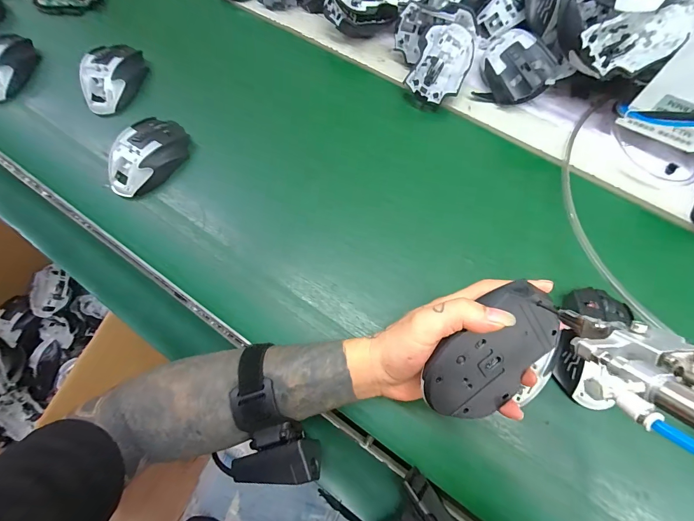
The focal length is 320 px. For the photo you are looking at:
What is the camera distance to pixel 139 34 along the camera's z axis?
1.647ft

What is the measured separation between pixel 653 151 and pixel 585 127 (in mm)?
87

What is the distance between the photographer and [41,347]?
0.66 meters

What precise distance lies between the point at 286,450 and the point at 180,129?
1.359 feet

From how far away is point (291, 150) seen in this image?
1.435ft

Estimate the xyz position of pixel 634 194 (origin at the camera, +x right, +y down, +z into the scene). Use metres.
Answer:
(0.348, -0.080, 0.394)

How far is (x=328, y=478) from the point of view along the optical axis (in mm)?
302

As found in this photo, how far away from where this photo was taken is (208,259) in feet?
1.25

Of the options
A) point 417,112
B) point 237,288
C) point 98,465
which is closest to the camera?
point 98,465

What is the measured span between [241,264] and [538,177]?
0.38 metres

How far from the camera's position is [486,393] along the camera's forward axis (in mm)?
243

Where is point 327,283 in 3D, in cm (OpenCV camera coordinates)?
(-2.3, 2.7, 37.1)

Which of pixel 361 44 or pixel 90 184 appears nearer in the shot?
pixel 90 184

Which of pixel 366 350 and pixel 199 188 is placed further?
pixel 199 188

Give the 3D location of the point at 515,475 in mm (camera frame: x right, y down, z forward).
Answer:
(153, 195, 297)

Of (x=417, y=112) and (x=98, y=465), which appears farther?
(x=417, y=112)

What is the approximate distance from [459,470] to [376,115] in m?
0.44

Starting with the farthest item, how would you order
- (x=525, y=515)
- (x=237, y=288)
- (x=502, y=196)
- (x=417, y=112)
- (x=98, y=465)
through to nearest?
1. (x=417, y=112)
2. (x=502, y=196)
3. (x=237, y=288)
4. (x=525, y=515)
5. (x=98, y=465)

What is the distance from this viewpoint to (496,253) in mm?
395

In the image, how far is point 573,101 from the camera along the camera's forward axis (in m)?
0.45

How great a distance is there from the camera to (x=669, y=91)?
350mm

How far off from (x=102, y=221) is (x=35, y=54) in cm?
32.6

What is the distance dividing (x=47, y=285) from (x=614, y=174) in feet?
3.40
